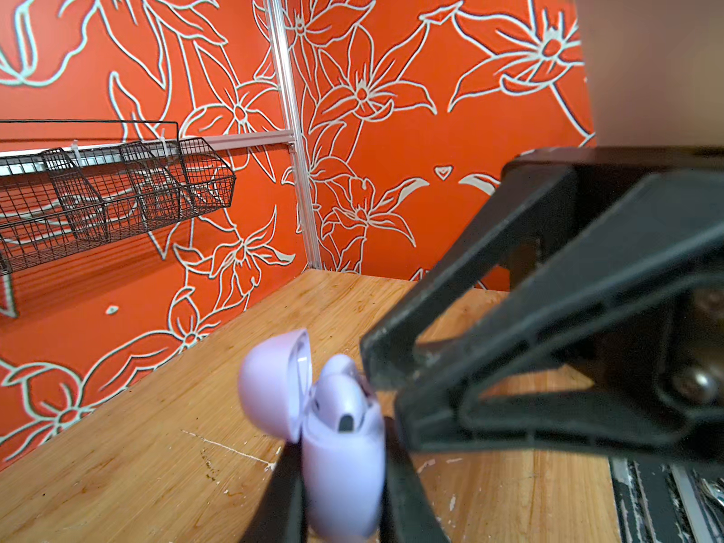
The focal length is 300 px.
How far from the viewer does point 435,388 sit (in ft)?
0.21

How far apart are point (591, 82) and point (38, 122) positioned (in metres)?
0.67

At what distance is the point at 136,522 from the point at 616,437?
47.4 cm

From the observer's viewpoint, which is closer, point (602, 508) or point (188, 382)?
point (602, 508)

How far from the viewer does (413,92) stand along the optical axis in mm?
725

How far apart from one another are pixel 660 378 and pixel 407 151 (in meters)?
0.77

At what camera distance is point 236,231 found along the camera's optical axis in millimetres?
776

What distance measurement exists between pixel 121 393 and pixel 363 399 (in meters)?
0.66

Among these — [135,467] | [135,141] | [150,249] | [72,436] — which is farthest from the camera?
[150,249]

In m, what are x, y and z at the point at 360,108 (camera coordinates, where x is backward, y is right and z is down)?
(-0.798, -0.007, -0.405)

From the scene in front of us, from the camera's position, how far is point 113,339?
0.55 m

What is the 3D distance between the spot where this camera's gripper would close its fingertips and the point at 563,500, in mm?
356

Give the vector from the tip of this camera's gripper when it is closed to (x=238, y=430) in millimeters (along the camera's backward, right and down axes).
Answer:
(-346, -175, 170)

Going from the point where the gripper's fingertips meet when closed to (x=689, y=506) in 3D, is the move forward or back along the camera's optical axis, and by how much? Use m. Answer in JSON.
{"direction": "forward", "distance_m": 0.227}

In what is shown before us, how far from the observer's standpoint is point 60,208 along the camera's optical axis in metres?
0.46

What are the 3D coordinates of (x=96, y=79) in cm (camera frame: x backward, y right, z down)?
(-48.0, -45.8, -30.8)

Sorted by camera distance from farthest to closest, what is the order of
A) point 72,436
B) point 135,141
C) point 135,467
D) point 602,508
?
point 135,141 → point 72,436 → point 135,467 → point 602,508

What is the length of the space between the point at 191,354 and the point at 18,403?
10.02 inches

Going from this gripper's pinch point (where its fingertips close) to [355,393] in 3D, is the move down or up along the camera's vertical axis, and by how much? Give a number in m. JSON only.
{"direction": "up", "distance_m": 0.019}

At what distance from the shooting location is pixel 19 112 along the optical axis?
0.41m

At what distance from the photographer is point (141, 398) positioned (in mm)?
519

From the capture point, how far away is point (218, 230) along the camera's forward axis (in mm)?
729

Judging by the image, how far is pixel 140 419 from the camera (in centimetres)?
47.7

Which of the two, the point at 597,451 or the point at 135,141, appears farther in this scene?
the point at 135,141

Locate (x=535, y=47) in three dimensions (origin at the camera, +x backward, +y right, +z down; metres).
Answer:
(-0.599, 0.332, -0.405)

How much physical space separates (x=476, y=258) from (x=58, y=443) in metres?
0.67

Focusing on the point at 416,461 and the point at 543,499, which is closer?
the point at 543,499
